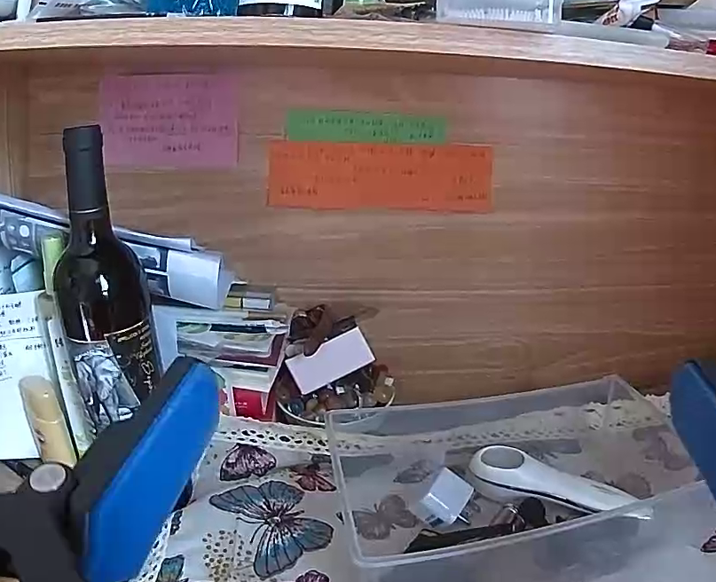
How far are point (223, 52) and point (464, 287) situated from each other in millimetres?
324

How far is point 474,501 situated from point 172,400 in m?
0.352

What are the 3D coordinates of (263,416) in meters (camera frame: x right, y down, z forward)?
(-0.081, 0.106, 0.449)

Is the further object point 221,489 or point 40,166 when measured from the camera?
point 40,166

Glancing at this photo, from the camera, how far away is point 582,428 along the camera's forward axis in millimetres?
472

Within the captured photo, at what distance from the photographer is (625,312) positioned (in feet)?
1.756

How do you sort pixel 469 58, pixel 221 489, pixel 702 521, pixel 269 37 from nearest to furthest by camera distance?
pixel 269 37
pixel 469 58
pixel 702 521
pixel 221 489

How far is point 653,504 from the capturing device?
0.287m

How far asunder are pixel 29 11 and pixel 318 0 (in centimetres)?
20.0

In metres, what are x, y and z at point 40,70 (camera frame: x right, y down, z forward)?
(-0.324, -0.197, 0.441)

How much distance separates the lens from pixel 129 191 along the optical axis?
488mm

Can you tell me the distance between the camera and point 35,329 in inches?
14.97

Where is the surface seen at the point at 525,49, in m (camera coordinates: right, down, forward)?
(0.084, -0.122, 0.248)

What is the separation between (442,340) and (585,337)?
0.155m

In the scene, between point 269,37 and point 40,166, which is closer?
point 269,37

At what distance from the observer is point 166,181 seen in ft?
1.594

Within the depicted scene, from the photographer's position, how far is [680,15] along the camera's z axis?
0.296m

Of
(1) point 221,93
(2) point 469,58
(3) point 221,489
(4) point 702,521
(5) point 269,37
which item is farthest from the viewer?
(1) point 221,93

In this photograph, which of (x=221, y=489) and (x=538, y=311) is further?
(x=538, y=311)

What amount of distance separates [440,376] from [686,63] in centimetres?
38.8

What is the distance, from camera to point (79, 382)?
33.9cm

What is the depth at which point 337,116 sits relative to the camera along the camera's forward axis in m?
0.465

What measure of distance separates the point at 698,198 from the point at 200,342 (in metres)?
0.503
